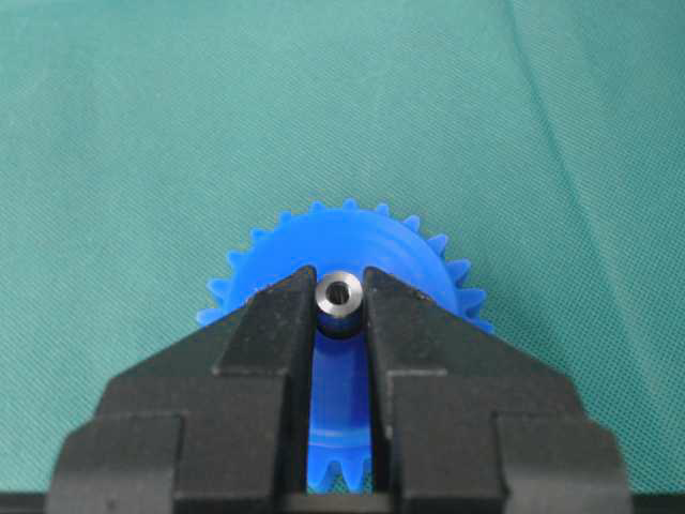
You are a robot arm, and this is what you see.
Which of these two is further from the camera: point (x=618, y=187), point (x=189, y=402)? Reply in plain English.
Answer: Point (x=618, y=187).
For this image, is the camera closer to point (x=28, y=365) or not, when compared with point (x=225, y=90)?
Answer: Yep.
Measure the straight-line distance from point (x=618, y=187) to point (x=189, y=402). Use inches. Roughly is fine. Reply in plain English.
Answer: It's about 7 in.
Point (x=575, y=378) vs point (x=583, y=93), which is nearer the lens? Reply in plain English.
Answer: Point (x=575, y=378) sits closer.
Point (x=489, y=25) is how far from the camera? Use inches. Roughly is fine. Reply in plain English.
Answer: Approximately 10 in.
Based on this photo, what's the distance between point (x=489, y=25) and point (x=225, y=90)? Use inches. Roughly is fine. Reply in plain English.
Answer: That's roughly 4 in.
